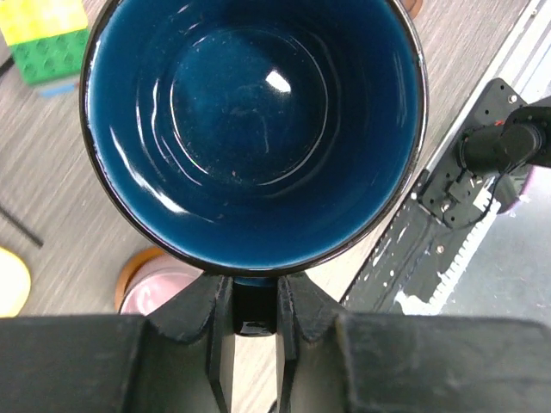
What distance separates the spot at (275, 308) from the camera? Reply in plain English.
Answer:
The z-distance from the camera to the spot at (275, 308) is 11.5 cm.
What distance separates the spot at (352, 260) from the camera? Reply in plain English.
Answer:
The z-distance from the camera to the spot at (352, 260) is 46.2 cm.
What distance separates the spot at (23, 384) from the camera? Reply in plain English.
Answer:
The z-distance from the camera to the spot at (23, 384) is 2.9 cm.
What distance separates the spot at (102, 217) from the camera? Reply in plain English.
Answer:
The z-distance from the camera to the spot at (102, 217) is 37.5 cm.
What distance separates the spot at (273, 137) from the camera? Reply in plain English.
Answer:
The z-distance from the camera to the spot at (273, 137) is 14.2 cm.
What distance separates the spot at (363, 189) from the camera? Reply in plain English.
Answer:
The z-distance from the camera to the spot at (363, 189) is 11.4 cm.
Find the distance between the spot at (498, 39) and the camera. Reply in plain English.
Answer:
Measured from the camera, the spot at (498, 39) is 50.3 cm away.
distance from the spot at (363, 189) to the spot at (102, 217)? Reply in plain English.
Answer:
The real-world distance between the spot at (363, 189) and the spot at (102, 217) is approximately 33.2 cm.
